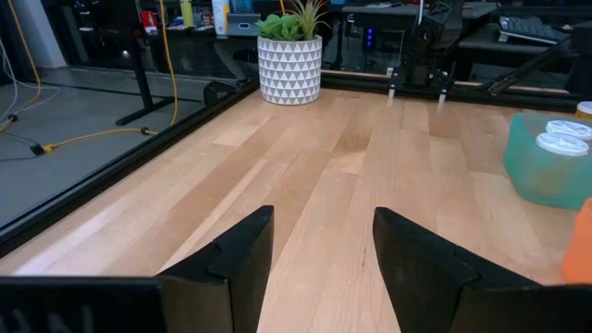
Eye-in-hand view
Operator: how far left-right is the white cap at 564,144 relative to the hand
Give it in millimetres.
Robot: right 277
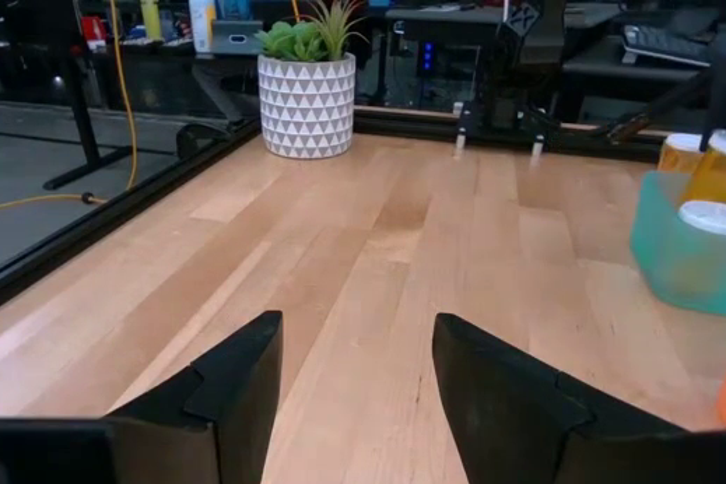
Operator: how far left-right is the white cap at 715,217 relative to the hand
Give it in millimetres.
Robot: right 272
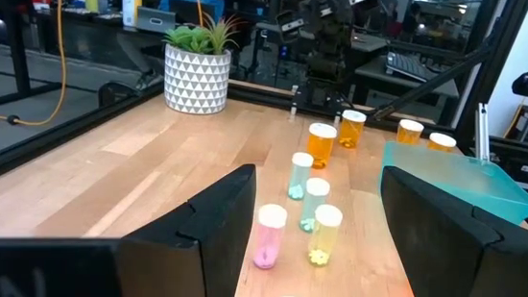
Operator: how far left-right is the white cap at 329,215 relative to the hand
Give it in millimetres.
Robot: right 26
